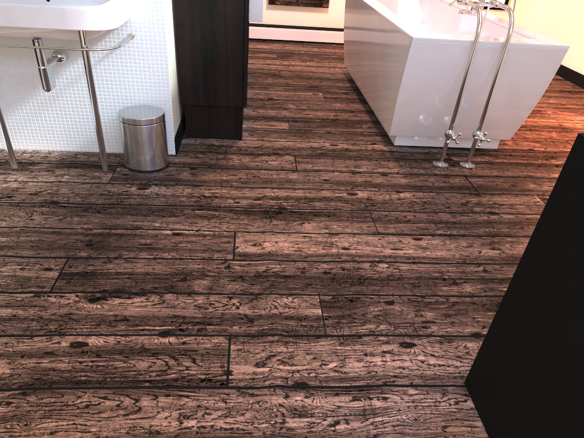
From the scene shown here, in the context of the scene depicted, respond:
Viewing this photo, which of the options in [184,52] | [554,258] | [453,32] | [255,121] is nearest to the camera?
[554,258]

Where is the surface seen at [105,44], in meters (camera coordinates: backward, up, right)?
(-2.37, 0.92, -0.87)

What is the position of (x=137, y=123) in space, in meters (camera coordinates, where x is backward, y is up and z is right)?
(-2.35, 0.54, -0.72)

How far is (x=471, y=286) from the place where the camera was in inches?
73.7

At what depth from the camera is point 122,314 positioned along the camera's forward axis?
1624 millimetres

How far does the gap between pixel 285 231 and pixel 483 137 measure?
1283 mm

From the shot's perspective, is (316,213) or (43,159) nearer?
(316,213)

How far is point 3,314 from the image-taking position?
1.59m

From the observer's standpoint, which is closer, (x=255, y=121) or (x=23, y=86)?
(x=23, y=86)

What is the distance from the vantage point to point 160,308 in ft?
5.44

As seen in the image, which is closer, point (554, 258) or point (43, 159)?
point (554, 258)

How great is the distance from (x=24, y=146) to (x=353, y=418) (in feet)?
7.35

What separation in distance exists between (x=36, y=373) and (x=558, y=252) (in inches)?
53.4

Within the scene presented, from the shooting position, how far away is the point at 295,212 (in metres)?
2.26

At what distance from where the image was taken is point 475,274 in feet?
6.36

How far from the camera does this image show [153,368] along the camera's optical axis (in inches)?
57.1

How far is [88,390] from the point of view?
137 centimetres

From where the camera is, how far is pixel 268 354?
1.52m

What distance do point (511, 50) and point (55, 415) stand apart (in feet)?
8.27

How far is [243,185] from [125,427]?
4.60ft

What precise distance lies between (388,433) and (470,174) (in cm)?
181

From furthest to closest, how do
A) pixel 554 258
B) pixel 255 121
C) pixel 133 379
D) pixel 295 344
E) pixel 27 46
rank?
1. pixel 255 121
2. pixel 27 46
3. pixel 295 344
4. pixel 133 379
5. pixel 554 258

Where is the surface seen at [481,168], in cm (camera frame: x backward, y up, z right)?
(-283, 40, 106)
